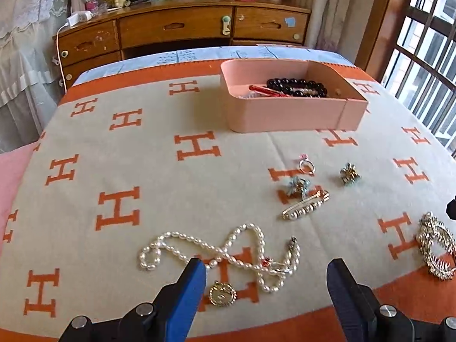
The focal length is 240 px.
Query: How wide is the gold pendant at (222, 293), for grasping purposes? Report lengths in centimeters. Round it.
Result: 2cm.
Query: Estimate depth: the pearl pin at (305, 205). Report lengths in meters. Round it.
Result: 0.22m.
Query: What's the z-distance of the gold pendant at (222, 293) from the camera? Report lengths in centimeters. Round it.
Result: 16cm.
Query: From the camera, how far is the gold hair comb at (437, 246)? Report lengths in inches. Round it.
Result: 8in.
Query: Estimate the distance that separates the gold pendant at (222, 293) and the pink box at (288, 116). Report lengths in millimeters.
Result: 204mm.
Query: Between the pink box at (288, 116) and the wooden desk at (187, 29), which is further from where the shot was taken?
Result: The wooden desk.
